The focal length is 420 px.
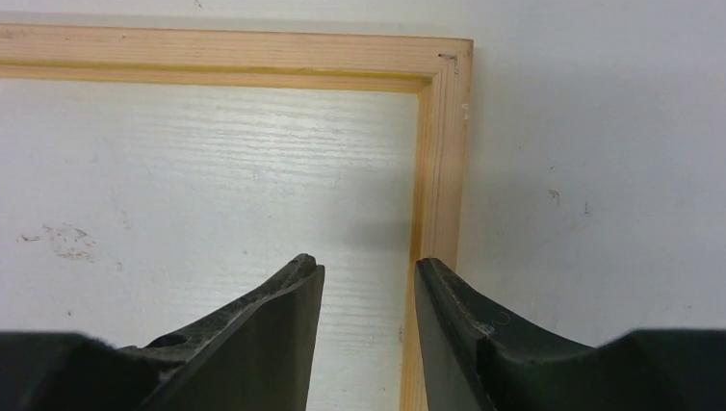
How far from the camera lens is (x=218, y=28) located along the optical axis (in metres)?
0.189

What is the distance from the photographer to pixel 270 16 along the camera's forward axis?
186 mm

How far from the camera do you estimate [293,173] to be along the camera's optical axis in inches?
7.69

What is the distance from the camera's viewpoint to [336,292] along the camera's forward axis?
0.665ft

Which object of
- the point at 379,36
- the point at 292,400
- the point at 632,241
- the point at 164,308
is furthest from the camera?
the point at 164,308

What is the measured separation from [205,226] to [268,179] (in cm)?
3.9

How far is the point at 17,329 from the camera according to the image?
0.220m

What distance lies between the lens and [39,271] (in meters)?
0.214

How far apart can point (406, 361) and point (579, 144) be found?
13.0 cm

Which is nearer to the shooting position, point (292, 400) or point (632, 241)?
point (292, 400)

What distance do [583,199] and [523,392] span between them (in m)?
0.162

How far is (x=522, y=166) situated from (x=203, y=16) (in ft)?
0.517

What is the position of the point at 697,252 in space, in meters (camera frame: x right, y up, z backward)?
(0.154, -0.022, -0.185)

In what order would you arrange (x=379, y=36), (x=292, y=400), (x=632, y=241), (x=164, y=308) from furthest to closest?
(x=164, y=308) > (x=632, y=241) > (x=379, y=36) > (x=292, y=400)

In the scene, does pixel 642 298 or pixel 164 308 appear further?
pixel 164 308

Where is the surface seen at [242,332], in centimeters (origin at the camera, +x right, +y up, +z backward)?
(-2.3, -2.4, -7.8)

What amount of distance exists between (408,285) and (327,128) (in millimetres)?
82

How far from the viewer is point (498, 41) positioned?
0.180 m

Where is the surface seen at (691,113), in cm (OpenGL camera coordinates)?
(14.4, 4.0, -17.7)

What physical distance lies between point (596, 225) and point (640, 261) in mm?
27

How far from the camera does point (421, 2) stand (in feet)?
0.590

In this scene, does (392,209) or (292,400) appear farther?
(392,209)

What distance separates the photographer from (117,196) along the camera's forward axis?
0.204 m
